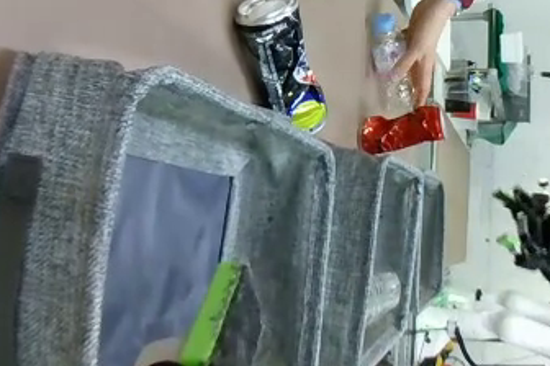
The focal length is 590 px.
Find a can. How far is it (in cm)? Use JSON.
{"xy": [267, 17], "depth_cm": 47.7}
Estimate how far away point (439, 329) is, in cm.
204.1
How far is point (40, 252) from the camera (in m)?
0.234
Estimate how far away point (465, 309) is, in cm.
219.4
